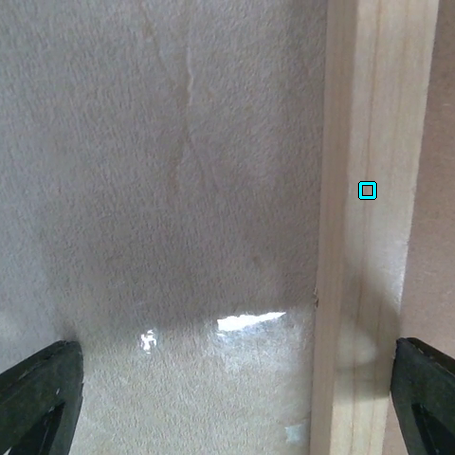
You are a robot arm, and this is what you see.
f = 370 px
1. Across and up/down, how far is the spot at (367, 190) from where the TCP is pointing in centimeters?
right by 2.7 centimeters and up by 4.6 centimeters
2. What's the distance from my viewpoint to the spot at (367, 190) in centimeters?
approximately 7.6 centimeters
